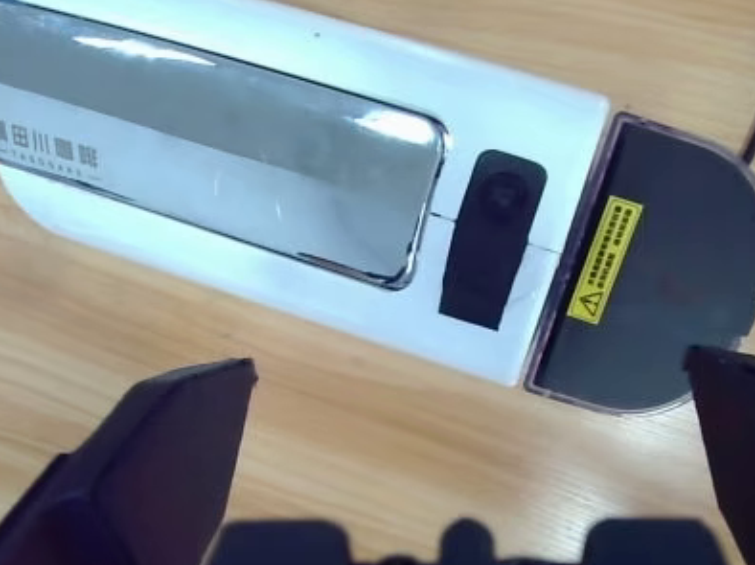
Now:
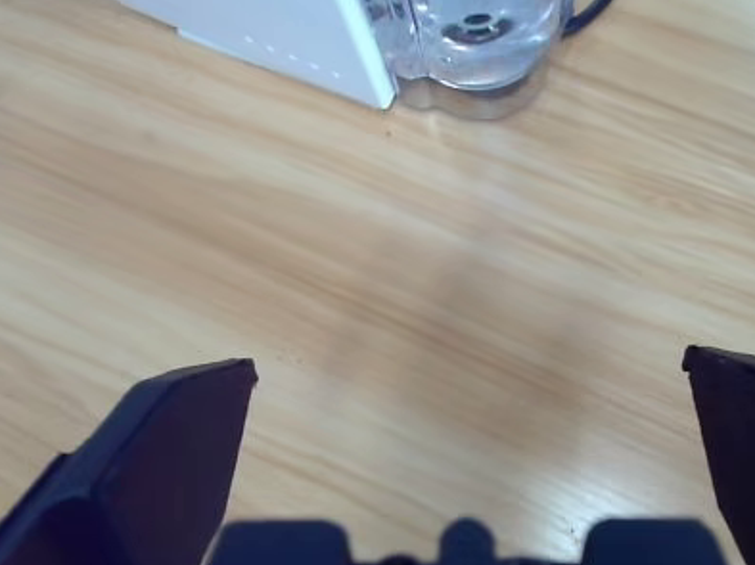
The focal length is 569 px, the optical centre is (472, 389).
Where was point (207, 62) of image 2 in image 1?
hidden
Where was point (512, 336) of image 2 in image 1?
[633, 490]
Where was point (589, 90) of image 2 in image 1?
hidden
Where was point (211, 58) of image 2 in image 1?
hidden
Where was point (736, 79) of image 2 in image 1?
out of view
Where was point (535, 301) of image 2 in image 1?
[648, 466]
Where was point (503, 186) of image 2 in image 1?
hidden
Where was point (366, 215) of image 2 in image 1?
[521, 413]
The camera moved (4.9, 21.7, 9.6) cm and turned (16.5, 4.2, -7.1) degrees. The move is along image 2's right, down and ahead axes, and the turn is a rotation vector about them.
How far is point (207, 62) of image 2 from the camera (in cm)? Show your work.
Same point in image 1: hidden, so can't triangulate
Depth ≈ 29.5 cm
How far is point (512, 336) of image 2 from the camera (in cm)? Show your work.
Same point in image 1: (633, 490)
Lens distortion: small
Without the rotation = (633, 490) rotated by (-16.5, -4.2, 7.1) degrees = (577, 689)
Disparity in y = 689 - 336 = 353 px
Pixels from centre = 689 - 389 = 300 px
Depth = (focal length · move down - pixels from centre · move ahead) / disparity = (569 · 21.7 - 300 · 9.6) / 353 = (12347.3 - 2880) / 353 = 9467.3 / 353 = 26.8 cm
